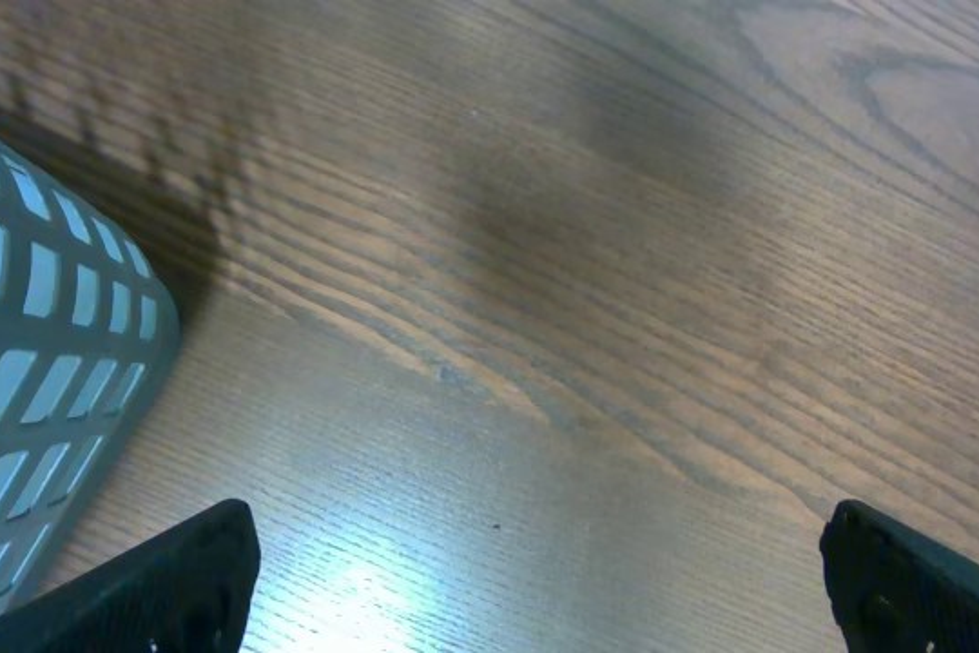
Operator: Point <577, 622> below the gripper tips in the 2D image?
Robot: Yes
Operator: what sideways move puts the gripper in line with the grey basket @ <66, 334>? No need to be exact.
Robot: Left 15 centimeters
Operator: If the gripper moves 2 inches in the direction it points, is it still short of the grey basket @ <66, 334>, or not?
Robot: Yes
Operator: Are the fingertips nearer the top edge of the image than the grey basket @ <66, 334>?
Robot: No
